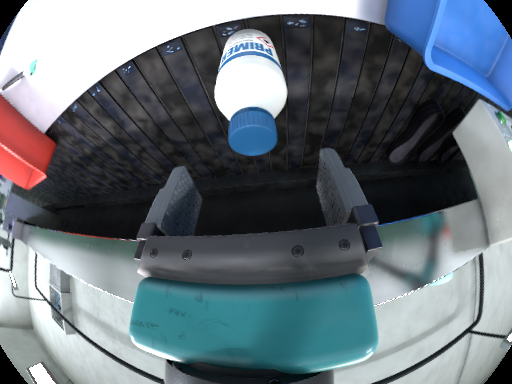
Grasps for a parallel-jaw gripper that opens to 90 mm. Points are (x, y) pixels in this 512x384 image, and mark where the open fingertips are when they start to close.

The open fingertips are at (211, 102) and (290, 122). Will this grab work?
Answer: Yes

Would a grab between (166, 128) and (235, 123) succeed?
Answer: No

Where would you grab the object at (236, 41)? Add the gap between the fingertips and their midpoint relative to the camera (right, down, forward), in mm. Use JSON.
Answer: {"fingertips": [[214, 110], [289, 106]], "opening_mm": 63, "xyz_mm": [-4, -70, 138]}

